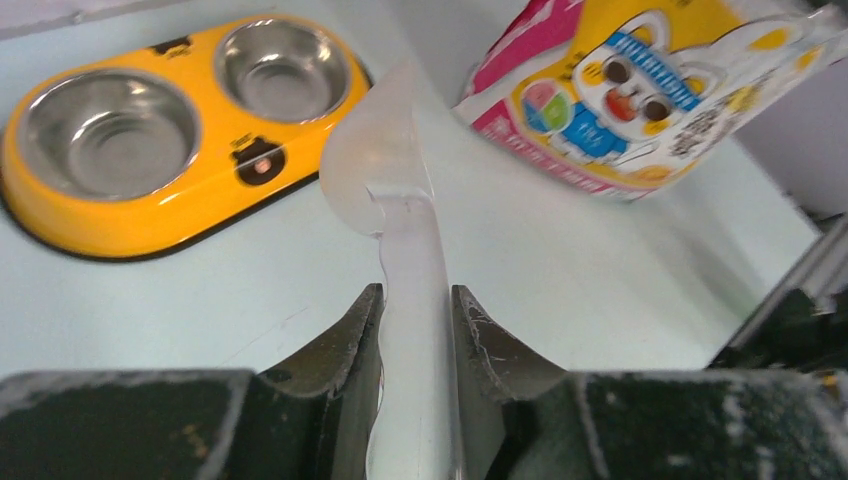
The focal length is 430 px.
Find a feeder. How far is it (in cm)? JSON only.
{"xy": [200, 205], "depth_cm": 39.5}
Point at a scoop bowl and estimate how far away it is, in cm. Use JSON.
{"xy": [375, 165], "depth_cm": 16.3}
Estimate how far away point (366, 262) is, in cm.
44.8
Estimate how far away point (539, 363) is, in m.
0.08
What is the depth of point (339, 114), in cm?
45.4
